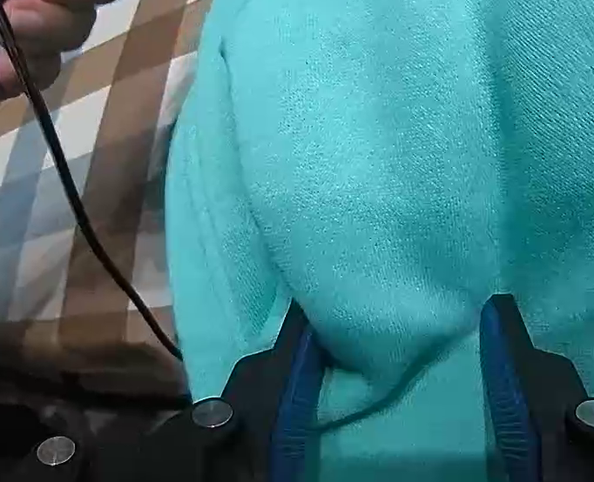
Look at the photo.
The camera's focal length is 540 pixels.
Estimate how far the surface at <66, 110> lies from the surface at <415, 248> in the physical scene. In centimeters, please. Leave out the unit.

38.9

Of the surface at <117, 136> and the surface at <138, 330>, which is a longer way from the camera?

surface at <117, 136>

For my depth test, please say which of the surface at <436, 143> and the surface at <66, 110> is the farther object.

surface at <66, 110>

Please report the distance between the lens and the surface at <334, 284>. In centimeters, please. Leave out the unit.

11.5

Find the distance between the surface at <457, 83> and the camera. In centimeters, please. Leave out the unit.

10.5

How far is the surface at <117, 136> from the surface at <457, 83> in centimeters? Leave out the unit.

31.1

